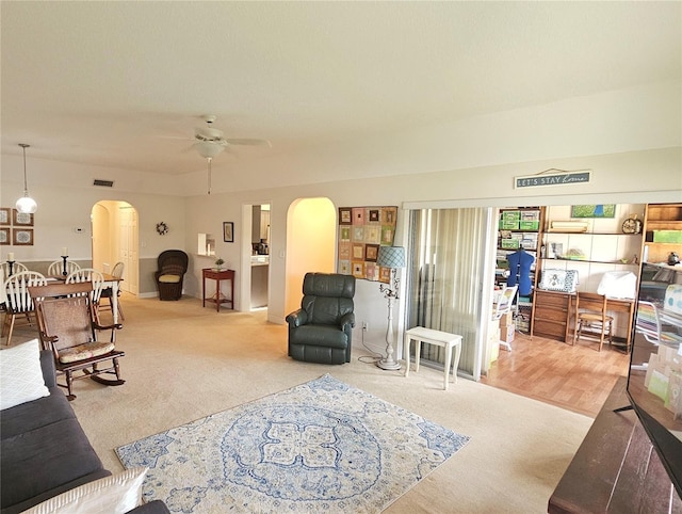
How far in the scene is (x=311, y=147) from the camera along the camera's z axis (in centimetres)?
529

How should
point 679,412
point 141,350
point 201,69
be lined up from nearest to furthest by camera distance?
1. point 679,412
2. point 201,69
3. point 141,350

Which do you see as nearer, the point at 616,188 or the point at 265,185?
the point at 616,188

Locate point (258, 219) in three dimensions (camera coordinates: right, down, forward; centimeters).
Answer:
(-170, -78, 783)

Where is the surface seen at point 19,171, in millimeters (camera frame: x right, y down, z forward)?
(-5471, -1461, 6469)

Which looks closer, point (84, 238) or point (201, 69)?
point (201, 69)

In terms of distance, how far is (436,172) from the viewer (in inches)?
167

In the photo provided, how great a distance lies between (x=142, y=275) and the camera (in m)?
8.17

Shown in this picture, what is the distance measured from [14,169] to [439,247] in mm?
7092

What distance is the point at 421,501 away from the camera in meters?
2.30

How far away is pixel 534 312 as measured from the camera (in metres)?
6.15

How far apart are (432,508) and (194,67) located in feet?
10.8

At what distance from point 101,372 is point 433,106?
3973 millimetres

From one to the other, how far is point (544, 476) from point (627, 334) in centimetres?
414

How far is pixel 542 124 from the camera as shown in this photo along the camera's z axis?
339cm

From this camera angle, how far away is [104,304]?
7.38 m

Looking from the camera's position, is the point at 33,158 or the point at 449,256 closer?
the point at 449,256

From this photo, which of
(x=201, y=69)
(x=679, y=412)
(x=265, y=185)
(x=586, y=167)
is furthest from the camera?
(x=265, y=185)

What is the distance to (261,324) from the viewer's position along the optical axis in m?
6.33

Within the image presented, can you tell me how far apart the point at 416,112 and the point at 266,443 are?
317 cm

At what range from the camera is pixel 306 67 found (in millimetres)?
2688

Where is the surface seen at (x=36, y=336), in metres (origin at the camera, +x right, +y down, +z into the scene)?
(-4.33, 1.13, 5.40)

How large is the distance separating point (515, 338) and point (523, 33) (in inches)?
195
